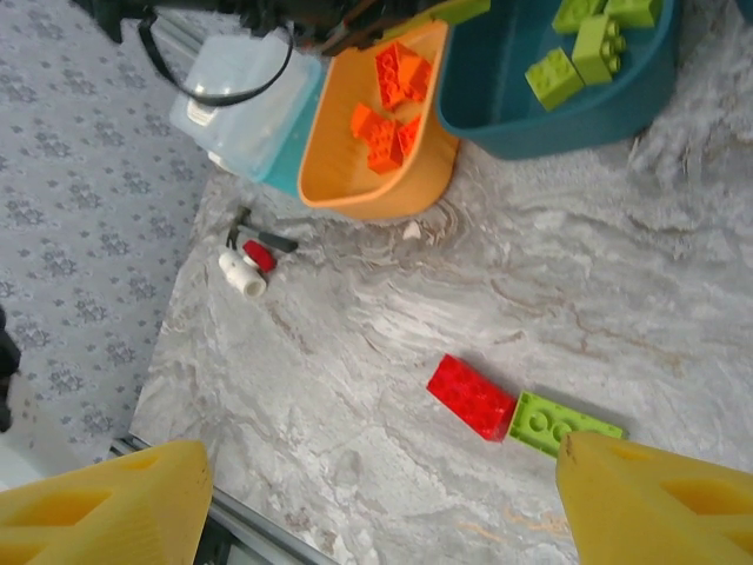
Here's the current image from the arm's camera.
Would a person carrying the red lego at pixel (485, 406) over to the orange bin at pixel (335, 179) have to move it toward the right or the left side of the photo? left
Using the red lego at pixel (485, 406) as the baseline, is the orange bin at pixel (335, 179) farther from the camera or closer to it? farther
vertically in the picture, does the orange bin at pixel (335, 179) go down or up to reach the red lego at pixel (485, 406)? down
